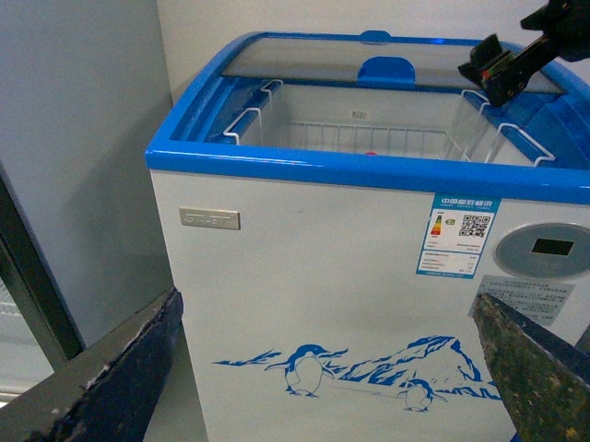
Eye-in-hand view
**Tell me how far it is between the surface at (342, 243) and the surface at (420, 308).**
13.3 centimetres

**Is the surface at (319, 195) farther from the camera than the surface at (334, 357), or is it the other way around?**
The surface at (334, 357)

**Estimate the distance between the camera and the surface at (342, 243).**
41.3 centimetres

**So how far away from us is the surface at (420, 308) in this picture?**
44.7 centimetres

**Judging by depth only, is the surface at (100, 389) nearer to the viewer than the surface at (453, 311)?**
Yes

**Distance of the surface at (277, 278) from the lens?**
45.4 centimetres

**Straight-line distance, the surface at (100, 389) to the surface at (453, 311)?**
44.5 centimetres

